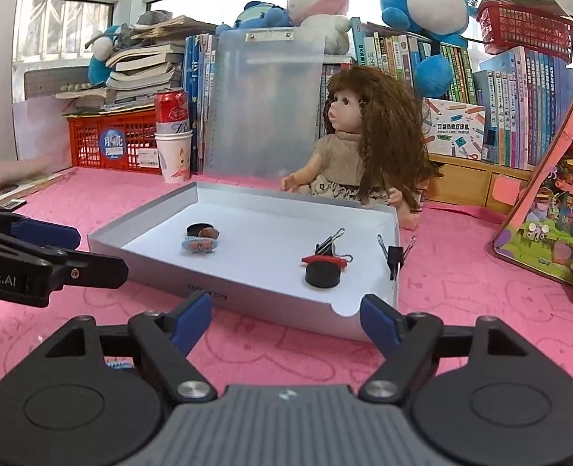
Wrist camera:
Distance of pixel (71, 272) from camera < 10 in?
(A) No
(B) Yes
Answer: B
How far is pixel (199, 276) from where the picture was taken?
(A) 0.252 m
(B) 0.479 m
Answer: A
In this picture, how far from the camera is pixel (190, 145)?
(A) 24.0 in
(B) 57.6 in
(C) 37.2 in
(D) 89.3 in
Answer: A
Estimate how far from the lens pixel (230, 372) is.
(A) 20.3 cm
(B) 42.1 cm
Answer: A
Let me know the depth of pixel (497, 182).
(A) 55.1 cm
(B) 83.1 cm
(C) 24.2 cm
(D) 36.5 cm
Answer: D
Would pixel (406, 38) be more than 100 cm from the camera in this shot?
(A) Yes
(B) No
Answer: B
